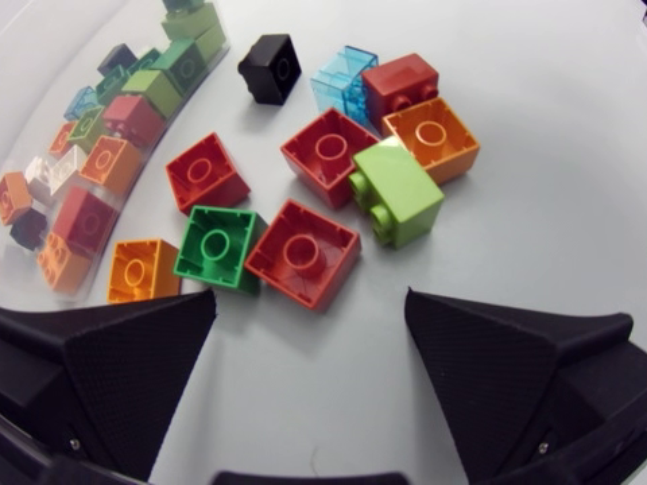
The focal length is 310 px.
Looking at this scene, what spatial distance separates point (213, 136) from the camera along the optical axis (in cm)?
13.8

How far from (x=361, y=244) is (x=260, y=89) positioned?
0.342ft

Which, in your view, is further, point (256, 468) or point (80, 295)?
point (80, 295)

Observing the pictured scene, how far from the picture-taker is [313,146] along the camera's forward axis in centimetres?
13.2

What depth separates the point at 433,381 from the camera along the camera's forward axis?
0.292ft

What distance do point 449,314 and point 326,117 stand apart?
0.096 meters

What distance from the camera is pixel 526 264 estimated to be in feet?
0.371

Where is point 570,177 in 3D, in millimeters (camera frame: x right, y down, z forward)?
(131, -31, 119)

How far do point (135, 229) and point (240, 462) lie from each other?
13.8cm

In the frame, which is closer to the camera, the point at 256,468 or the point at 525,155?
the point at 256,468

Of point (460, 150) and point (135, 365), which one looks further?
point (460, 150)

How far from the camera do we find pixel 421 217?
103mm

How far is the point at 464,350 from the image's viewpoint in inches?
2.76

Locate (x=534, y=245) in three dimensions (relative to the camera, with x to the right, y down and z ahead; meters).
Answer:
(0.095, 0.003, 0.114)

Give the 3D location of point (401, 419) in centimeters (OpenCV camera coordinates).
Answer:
(3.1, 7.1, 10.4)

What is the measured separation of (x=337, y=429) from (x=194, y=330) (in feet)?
0.225

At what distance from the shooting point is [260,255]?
0.371 ft

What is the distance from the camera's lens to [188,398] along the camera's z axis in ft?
0.393

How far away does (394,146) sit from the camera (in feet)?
0.351

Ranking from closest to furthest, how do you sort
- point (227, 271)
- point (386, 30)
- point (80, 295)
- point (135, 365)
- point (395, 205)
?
point (135, 365)
point (395, 205)
point (227, 271)
point (80, 295)
point (386, 30)

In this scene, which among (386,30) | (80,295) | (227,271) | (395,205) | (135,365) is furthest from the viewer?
(386,30)

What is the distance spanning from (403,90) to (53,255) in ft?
0.639

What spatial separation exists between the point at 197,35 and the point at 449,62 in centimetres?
16.9
